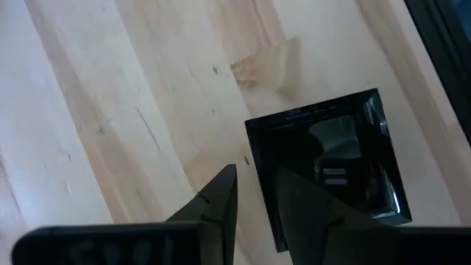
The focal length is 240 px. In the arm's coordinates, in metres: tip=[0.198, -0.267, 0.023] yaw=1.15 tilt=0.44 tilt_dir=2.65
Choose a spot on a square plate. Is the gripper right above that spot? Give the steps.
Square plate: pixel (331, 162)
Going straight down, the gripper lands at: (259, 176)
Error right in the picture: about 0.034 m
Error up in the picture: about 0.005 m
Picture right, in the arm's axes = (cos(yaw), sin(yaw)) = (cos(1.15), sin(1.15)) = (0.408, 0.913)
Picture up, in the arm's axes = (-sin(yaw), cos(yaw)) = (-0.913, 0.408)
Move = error right * picture right + error up * picture up = 0.034 * (0.408, 0.913) + 0.005 * (-0.913, 0.408) = (0.009, 0.033) m
Target = tip + move = (0.198, -0.267) + (0.009, 0.033) = (0.207, -0.234) m
Distance to move = sqrt(0.009^2 + 0.033^2) = 0.034 m
Lined up (within 0.02 m)? 0.034 >= 0.02, so no
